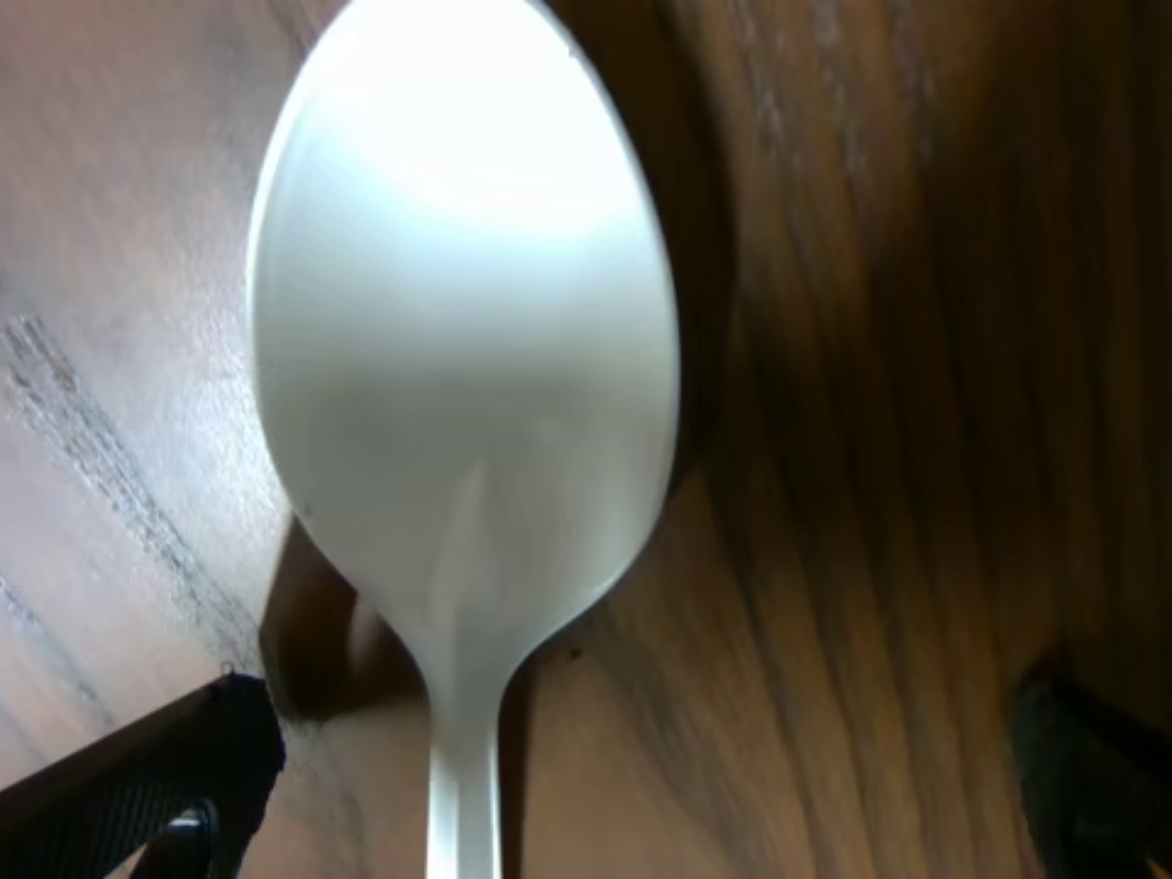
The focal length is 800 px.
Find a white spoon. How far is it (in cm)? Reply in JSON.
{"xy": [465, 325], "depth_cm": 7.4}
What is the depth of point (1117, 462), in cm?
8.2
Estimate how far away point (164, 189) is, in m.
0.074
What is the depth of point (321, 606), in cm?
9.3
